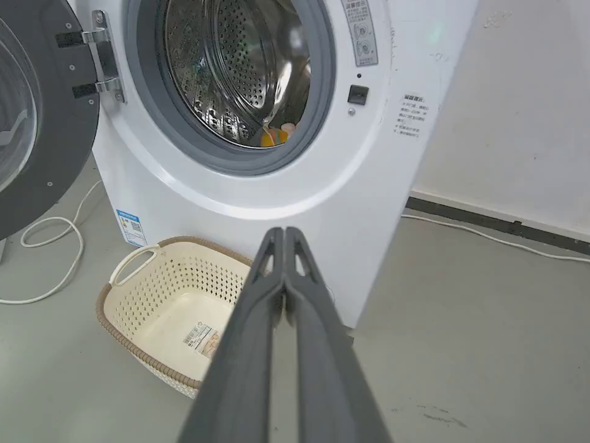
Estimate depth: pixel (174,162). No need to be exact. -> Approx. 558 mm.
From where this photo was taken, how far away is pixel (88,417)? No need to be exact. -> Approx. 482 mm.
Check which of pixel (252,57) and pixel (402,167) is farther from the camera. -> Pixel (252,57).
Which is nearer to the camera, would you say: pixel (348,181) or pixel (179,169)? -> Pixel (348,181).
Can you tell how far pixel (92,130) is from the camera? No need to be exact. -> Approx. 484 mm.
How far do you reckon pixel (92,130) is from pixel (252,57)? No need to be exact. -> Approx. 453 mm.
